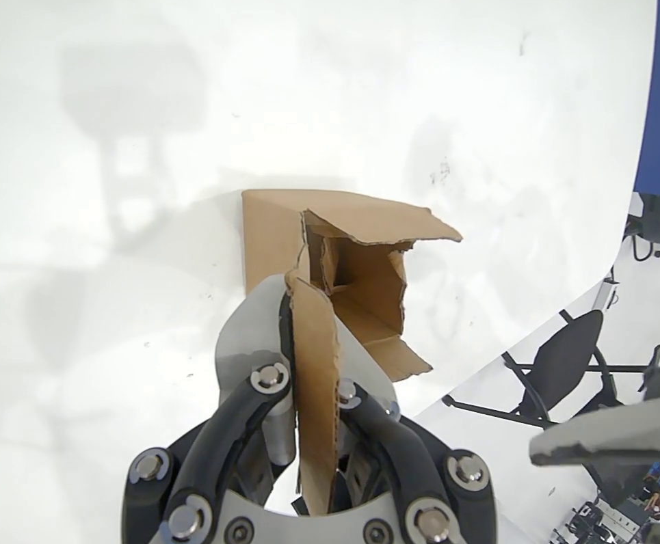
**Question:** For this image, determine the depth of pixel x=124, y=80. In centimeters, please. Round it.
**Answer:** Its depth is about 17 centimeters.

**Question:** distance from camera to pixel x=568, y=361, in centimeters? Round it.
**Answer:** 133 centimeters, roughly.

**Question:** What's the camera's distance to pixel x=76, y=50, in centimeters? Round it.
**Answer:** About 15 centimeters from the camera.

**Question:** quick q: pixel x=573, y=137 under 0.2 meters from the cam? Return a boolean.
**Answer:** False

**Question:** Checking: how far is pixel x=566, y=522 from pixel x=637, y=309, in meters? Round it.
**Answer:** It comes to 3.99 meters.

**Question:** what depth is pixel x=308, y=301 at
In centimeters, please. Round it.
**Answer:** Depth: 9 centimeters.

